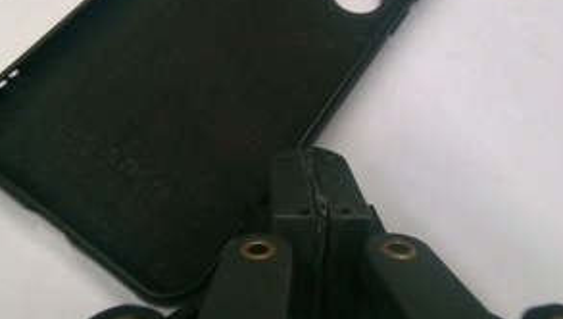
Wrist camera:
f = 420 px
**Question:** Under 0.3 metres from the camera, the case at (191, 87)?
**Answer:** Yep.

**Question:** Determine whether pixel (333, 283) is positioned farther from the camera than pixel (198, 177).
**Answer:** Nope.

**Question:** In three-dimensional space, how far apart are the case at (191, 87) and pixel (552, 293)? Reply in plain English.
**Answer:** Looks like 0.114 metres.

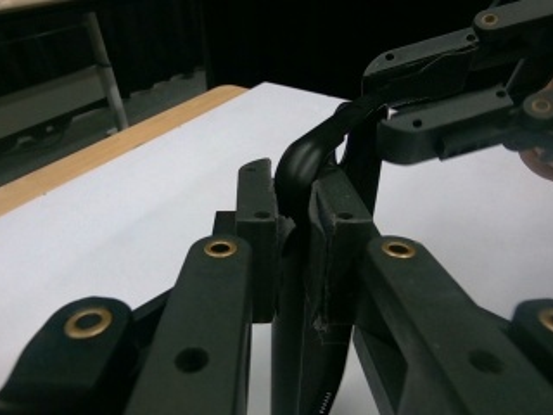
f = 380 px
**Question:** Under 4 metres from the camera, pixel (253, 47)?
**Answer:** Yep.

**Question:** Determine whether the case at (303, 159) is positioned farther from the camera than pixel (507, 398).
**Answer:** Yep.

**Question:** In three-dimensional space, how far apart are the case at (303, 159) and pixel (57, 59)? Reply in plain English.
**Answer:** Looks like 2.142 metres.

